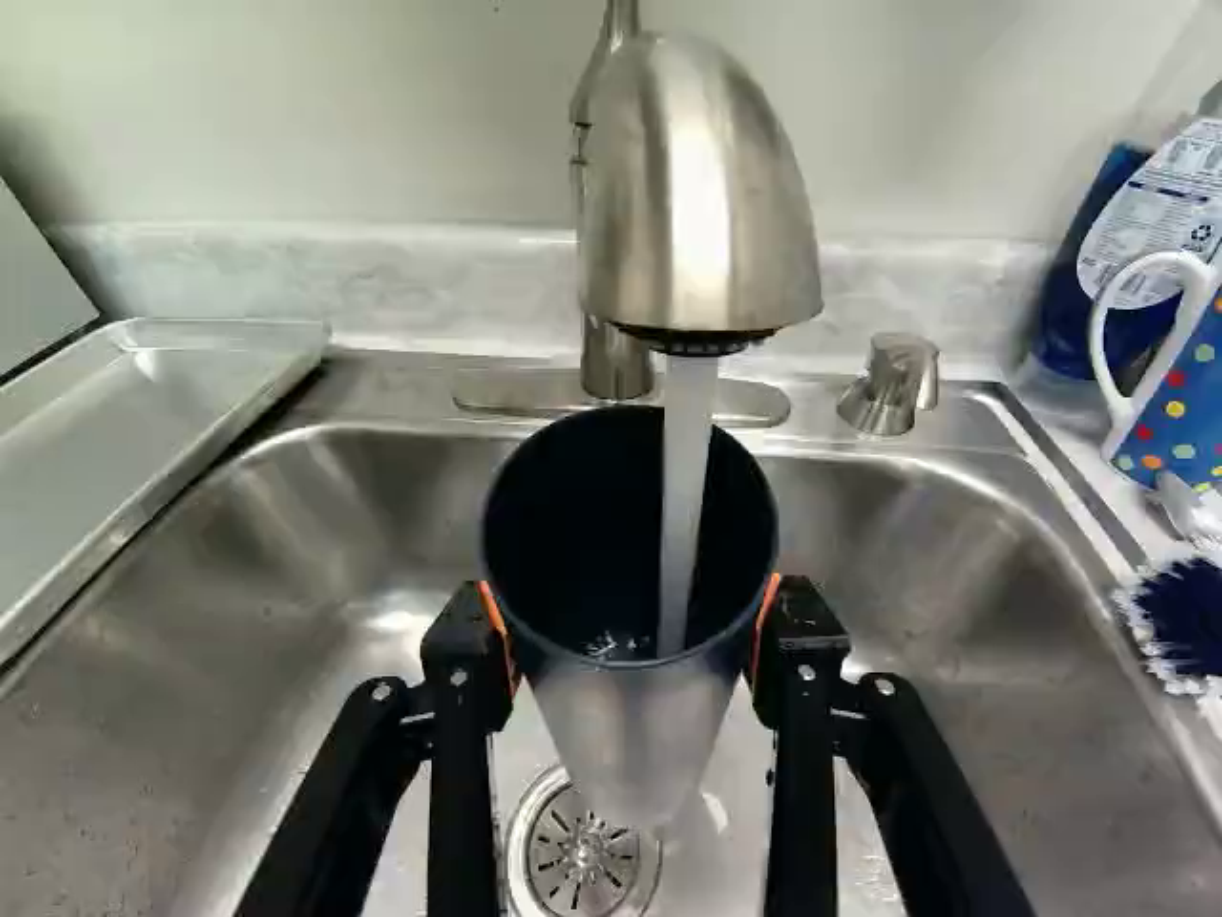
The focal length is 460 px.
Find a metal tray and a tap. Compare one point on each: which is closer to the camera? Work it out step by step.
Metal tray: pixel (111, 425), depth ≈ 35.1 cm
Tap: pixel (898, 386), depth ≈ 31.4 cm
Comparison: 31.4 < 35.1
Closer to the camera: tap
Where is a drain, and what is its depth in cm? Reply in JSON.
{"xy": [575, 864], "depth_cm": 33.1}
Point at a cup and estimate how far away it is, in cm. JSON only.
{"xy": [575, 501], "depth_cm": 15.8}
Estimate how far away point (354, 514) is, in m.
0.383
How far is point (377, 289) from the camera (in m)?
0.404
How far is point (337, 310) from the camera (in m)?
0.419
